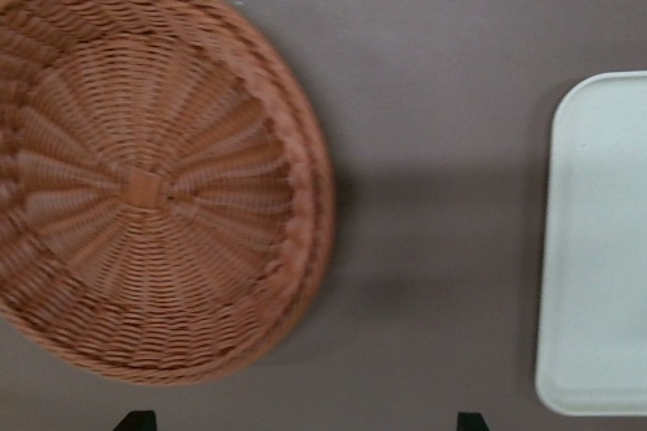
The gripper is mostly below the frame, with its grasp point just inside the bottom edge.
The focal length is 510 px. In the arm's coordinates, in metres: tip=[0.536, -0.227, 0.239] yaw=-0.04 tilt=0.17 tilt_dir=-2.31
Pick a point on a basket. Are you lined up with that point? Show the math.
Basket: pixel (123, 184)
Where the gripper would land: (365, 232)
Error right in the picture ≈ -0.187 m
Error up in the picture ≈ 0.039 m
Picture right, in the arm's axes = (cos(yaw), sin(yaw)) = (cos(-0.04), sin(-0.04)) = (0.999, -0.040)
Picture up, in the arm's axes = (-sin(yaw), cos(yaw)) = (0.040, 0.999)
Move = error right × picture right + error up × picture up = -0.187 × (0.999, -0.040) + 0.039 × (0.040, 0.999) = (-0.185, 0.046) m
Goal = tip + move = (0.536, -0.227) + (-0.185, 0.046) = (0.351, -0.181) m
Distance to move = √((-0.185)² + 0.046²) = 0.191 m
Lined up (within 0.02 m)? 0.191 ≥ 0.02, so no
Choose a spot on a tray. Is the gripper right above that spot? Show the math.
Tray: pixel (645, 237)
Where the gripper would land: (365, 232)
Error right in the picture ≈ 0.206 m
Error up in the picture ≈ -0.001 m
Picture right, in the arm's axes = (cos(yaw), sin(yaw)) = (cos(-0.04), sin(-0.04)) = (0.999, -0.040)
Picture up, in the arm's axes = (-sin(yaw), cos(yaw)) = (0.040, 0.999)
Move = error right × picture right + error up × picture up = 0.206 × (0.999, -0.040) + (-0.001) × (0.040, 0.999) = (0.206, -0.009) m
Goal = tip + move = (0.536, -0.227) + (0.206, -0.009) = (0.742, -0.236) m
Distance to move = √(0.206² + (-0.009)²) = 0.206 m
Lined up (within 0.02 m)? 0.206 ≥ 0.02, so no
